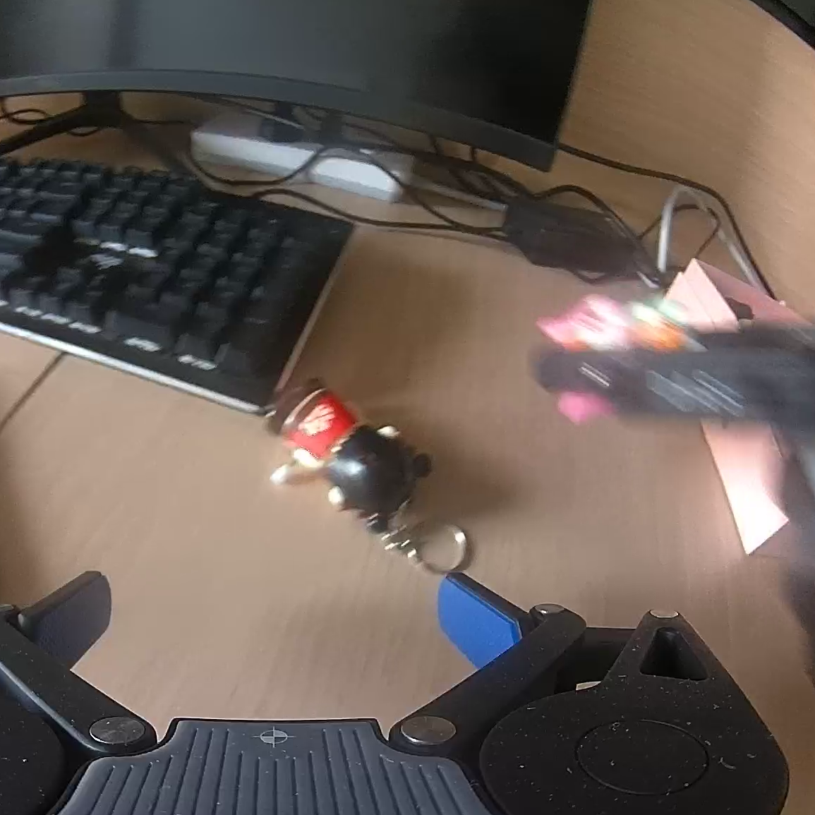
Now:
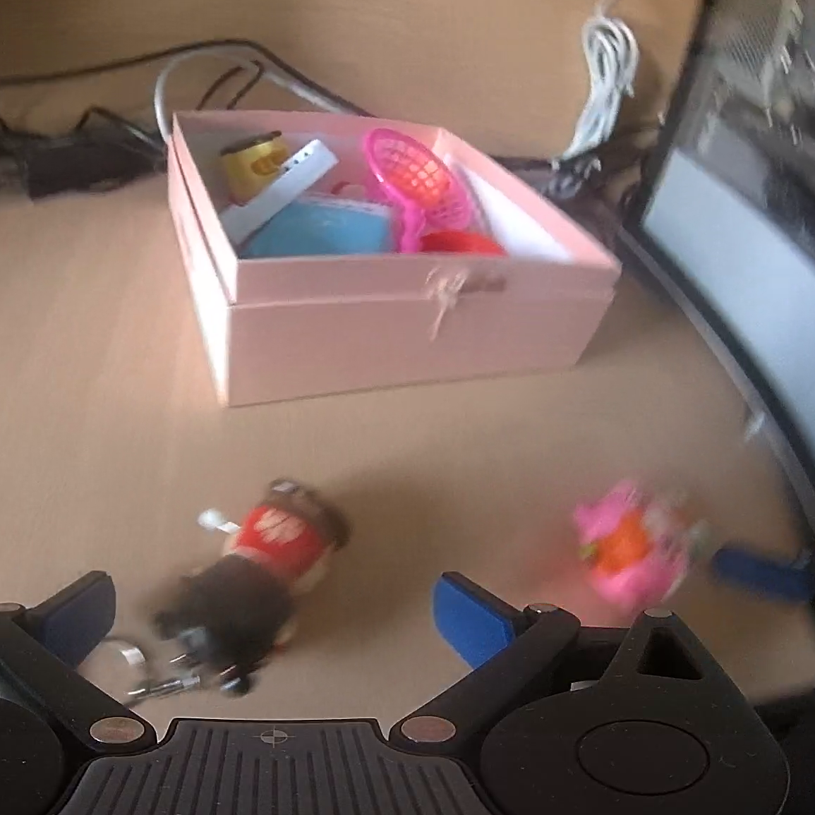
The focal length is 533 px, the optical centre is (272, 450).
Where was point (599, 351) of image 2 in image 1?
out of view
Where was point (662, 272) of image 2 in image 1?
out of view
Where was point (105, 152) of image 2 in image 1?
[600, 248]
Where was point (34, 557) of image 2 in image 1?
hidden
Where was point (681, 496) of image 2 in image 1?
out of view
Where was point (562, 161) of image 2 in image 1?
out of view
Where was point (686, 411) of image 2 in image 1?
out of view
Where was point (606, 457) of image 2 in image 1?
out of view
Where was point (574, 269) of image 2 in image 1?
out of view
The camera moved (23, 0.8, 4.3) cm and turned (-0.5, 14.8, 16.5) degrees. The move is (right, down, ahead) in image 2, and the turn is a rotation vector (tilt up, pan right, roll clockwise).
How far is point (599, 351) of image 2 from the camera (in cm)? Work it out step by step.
Match in image 1: out of view, so can't triangulate
Estimated depth ~ 27.6 cm
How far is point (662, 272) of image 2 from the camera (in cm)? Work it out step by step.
Match in image 1: out of view, so can't triangulate
Estimated depth ~ 32.8 cm
